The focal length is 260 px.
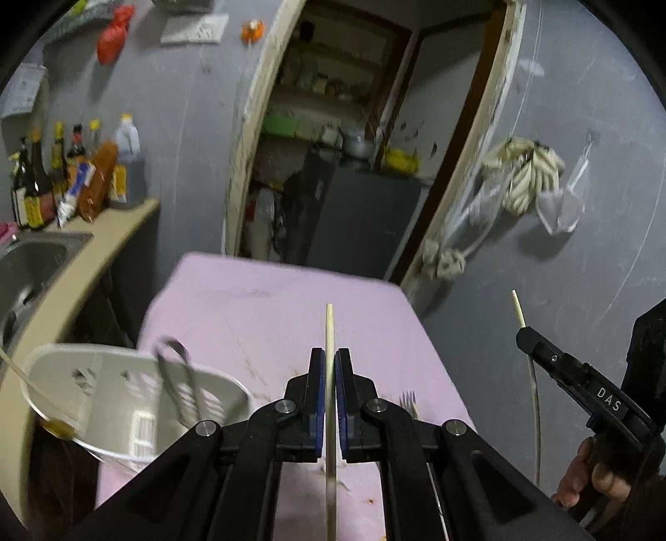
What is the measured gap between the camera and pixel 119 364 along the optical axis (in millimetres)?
139

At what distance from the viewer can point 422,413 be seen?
12.38 inches

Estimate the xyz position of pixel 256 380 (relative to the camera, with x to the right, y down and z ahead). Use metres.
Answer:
(-0.088, 0.108, 0.286)

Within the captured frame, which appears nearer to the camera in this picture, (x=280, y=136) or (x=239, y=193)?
(x=239, y=193)

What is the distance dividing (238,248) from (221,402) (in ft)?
2.327

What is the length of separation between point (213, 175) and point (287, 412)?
2.264 ft

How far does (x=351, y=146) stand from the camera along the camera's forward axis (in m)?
1.233

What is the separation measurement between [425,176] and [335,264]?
0.668 m

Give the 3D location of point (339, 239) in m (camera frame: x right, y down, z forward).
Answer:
(0.051, -0.242, 1.214)

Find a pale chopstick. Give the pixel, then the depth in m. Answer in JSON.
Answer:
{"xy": [330, 333], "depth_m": 0.137}

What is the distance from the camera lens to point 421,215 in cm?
94.6

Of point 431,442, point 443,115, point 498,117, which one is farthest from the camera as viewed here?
point 443,115

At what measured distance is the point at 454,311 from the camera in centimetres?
91.4

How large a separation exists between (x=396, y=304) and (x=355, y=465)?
34.2 centimetres

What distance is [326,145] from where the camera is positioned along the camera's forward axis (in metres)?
1.647

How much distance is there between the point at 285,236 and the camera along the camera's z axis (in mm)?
1724

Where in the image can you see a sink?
(29, 258)

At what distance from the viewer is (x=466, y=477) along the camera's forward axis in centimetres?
4.2

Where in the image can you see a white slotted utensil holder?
(104,387)

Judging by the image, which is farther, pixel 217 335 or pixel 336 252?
pixel 336 252

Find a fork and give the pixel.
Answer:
(409, 403)
